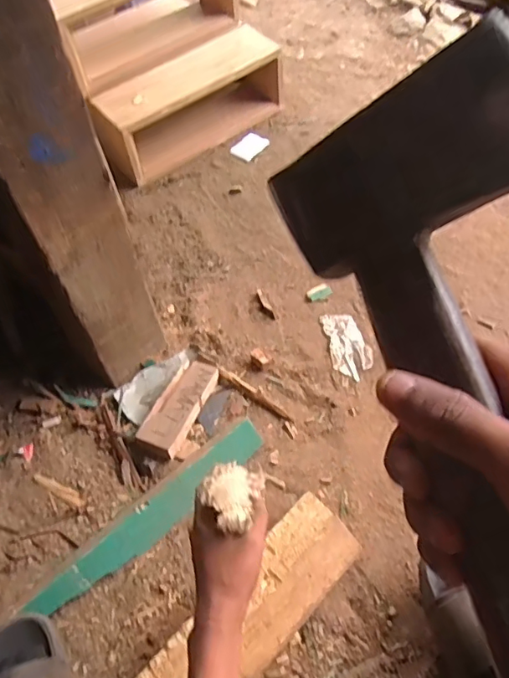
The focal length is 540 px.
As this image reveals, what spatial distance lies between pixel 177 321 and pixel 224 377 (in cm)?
14.7

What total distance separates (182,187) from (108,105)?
0.215 m

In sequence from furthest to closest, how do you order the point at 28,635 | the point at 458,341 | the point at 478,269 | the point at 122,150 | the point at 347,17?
the point at 347,17 > the point at 122,150 > the point at 478,269 > the point at 28,635 > the point at 458,341

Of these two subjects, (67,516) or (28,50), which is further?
(67,516)

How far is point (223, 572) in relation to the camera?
0.469 m

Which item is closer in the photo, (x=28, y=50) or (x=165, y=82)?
(x=28, y=50)

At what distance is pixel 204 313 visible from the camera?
3.102 feet

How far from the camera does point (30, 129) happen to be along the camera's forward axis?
0.502m

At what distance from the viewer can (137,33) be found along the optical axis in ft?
4.057

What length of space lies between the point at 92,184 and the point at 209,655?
0.474 metres

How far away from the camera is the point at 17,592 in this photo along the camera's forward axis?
68.5cm

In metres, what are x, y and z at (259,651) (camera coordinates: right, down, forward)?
(0.006, 0.357, 0.612)

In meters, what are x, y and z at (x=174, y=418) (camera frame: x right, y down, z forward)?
(-0.118, 0.117, 0.794)

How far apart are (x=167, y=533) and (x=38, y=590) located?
0.570 feet

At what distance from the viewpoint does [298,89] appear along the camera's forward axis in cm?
131.7

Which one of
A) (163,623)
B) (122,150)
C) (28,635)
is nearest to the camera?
(28,635)

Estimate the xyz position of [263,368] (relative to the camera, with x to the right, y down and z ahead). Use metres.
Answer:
(0.014, 0.049, 0.876)

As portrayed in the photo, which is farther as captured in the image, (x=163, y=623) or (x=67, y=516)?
(x=67, y=516)

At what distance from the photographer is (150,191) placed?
3.759 ft

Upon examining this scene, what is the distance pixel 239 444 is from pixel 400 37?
1.263 metres

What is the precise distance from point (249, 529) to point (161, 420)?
0.336 m

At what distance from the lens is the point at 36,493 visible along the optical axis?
764 mm

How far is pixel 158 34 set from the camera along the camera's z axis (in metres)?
1.227
